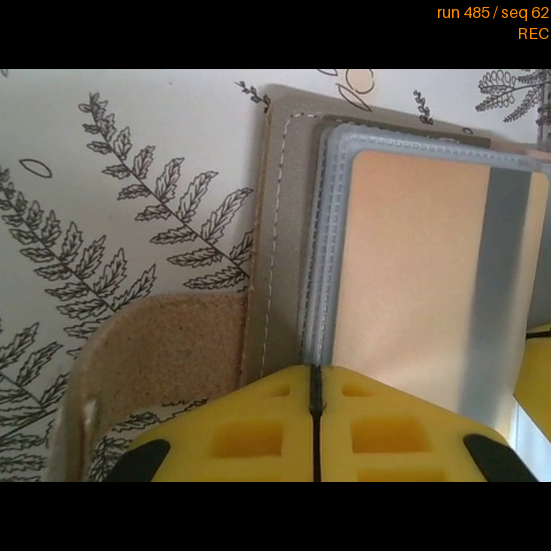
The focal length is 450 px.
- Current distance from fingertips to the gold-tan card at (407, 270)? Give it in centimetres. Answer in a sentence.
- The gold-tan card at (407, 270) lies roughly 3.2 cm from the fingertips.
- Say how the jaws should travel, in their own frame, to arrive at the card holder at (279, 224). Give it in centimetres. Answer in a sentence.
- For the tool tip to get to the card holder at (279, 224), move it 0.7 cm left, 3.2 cm up and 1.3 cm forward.
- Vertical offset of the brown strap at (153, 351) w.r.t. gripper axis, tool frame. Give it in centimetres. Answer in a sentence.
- Viewed through the wrist-mounted camera, the brown strap at (153, 351) is displaced vertically from the gripper's boresight by 1.2 cm up.
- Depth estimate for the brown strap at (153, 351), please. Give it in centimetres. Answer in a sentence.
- The distance from the camera to the brown strap at (153, 351) comes out to 8.6 cm.
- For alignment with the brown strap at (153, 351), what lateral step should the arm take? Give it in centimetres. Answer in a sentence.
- To be in line with the brown strap at (153, 351), the fingertips should slide 3.1 cm left.
